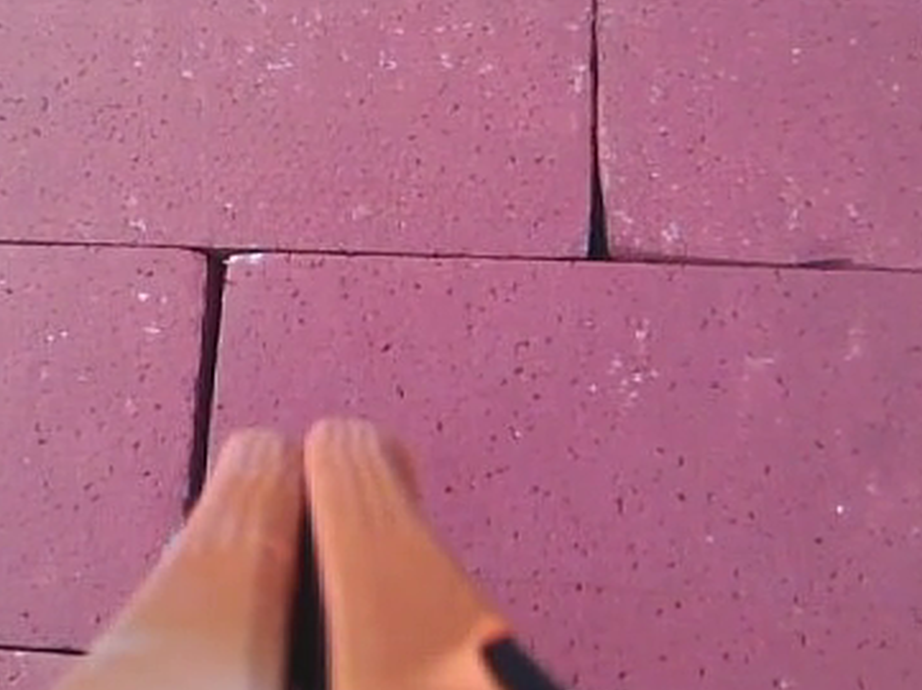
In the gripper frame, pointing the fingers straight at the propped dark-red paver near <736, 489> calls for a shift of 119 millimeters right and 128 millimeters down.
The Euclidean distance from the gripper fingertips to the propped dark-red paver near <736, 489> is 261 millimeters.
